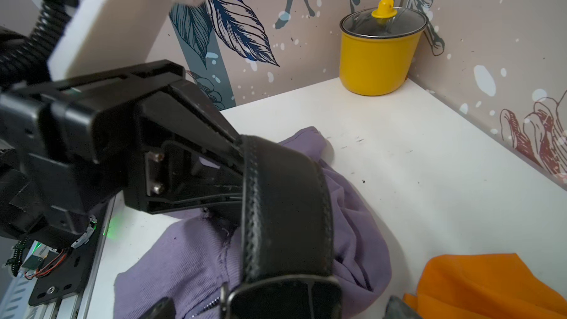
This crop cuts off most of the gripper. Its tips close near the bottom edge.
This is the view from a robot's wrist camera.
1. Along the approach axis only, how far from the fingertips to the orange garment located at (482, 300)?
90 mm more.
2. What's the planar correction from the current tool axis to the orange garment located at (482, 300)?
It's 217 mm right and 115 mm down in the gripper's frame.
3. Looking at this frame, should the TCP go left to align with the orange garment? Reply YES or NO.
NO
